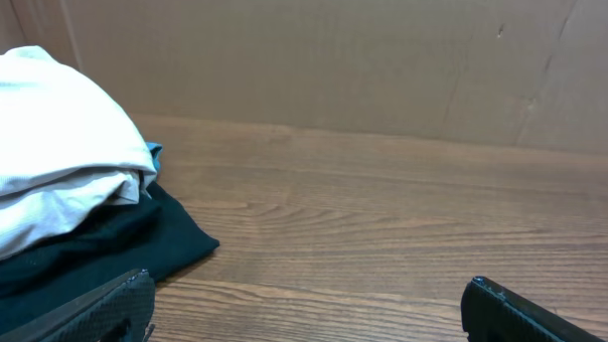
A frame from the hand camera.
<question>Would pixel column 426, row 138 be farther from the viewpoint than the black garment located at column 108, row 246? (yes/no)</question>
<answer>Yes</answer>
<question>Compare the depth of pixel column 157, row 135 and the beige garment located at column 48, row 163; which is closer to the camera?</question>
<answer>The beige garment located at column 48, row 163</answer>
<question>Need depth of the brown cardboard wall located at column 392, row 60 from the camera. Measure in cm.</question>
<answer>55.5 cm</answer>
